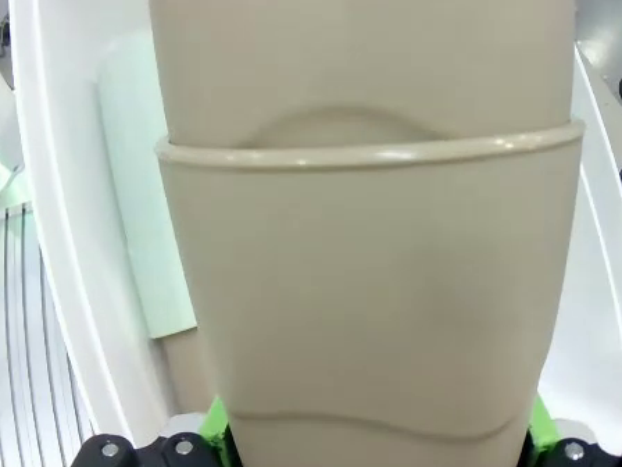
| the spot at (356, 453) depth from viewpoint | 9 cm |
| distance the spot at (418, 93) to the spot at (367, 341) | 4 cm |
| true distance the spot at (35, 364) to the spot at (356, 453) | 60 cm |
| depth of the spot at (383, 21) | 6 cm |
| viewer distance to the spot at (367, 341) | 8 cm |
